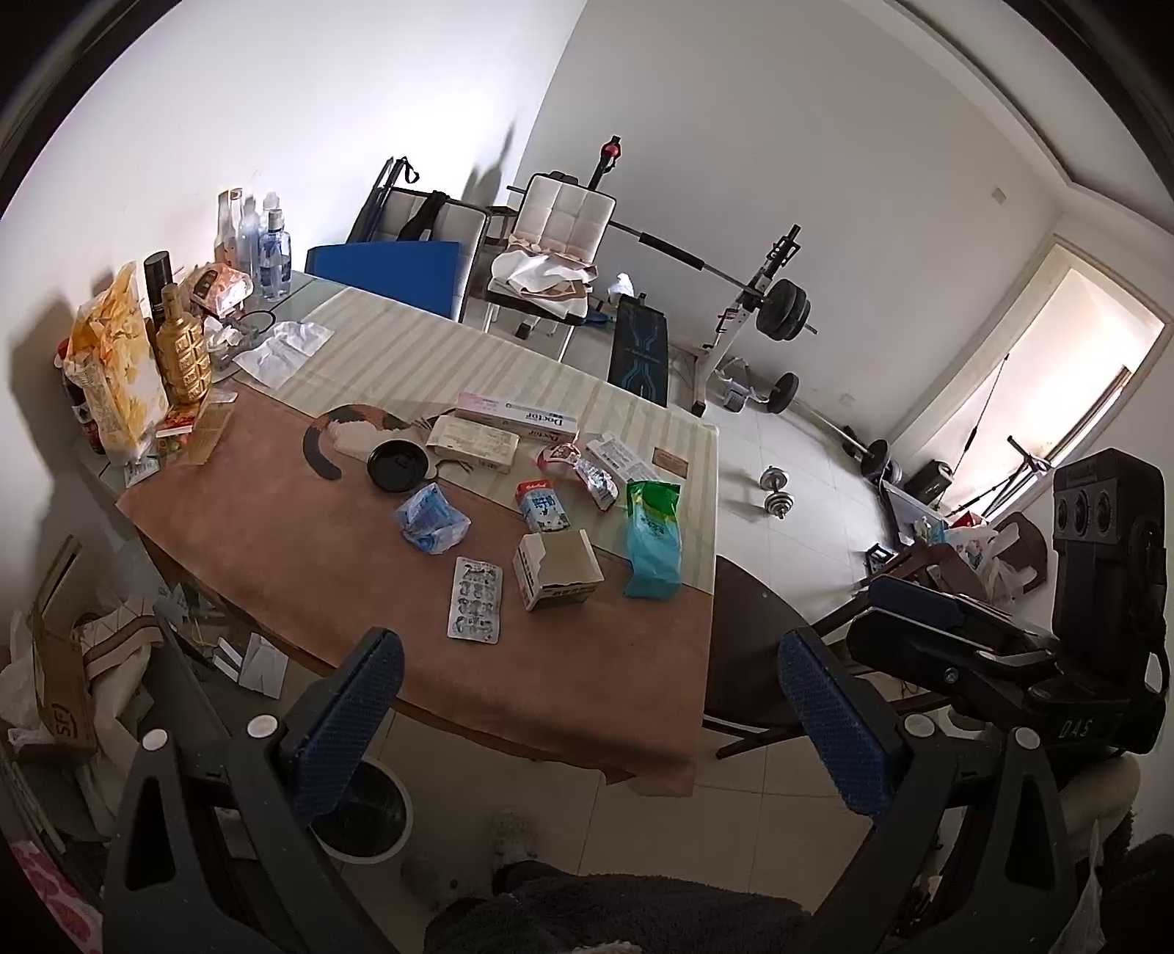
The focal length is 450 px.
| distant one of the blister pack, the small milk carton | small milk carton |
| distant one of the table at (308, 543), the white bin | white bin |
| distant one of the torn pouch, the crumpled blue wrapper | torn pouch |
